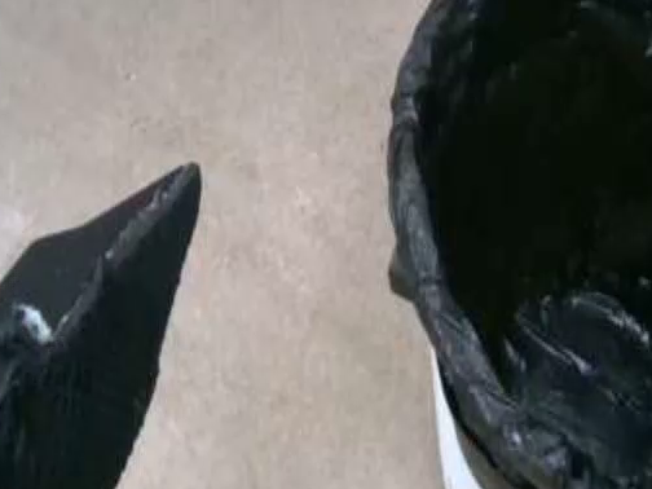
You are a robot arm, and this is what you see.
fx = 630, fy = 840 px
Along the camera's viewing axis, the surface at column 236, row 441 is 0.470 meters out.
Along the camera's viewing axis, the trash bin located at column 421, row 120 is 0.266 meters out.
Along the camera's viewing axis, the surface at column 236, row 88 is 0.618 meters out.
